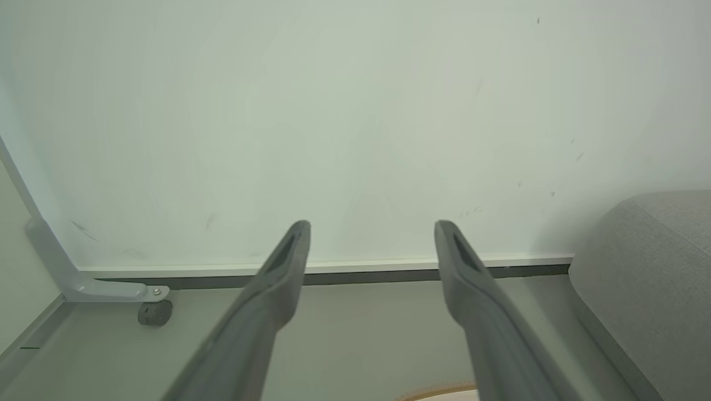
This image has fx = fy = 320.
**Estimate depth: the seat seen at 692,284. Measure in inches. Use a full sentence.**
In this image, the depth of the seat seen at 692,284 is roughly 15.8 inches.

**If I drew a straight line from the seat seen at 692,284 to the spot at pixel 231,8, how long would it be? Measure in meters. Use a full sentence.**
The distance of the seat seen at 692,284 from the spot at pixel 231,8 is about 0.791 meters.

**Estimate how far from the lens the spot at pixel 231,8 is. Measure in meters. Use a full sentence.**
The estimated depth of the spot at pixel 231,8 from the camera is 0.482 meters.

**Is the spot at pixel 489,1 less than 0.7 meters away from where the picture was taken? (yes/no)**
Yes

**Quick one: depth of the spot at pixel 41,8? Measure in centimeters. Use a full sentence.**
From where the picture was taken, the spot at pixel 41,8 is about 46.3 centimeters away.

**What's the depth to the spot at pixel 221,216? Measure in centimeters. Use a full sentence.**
From the viewpoint of this photo, the spot at pixel 221,216 is 65.0 centimeters away.

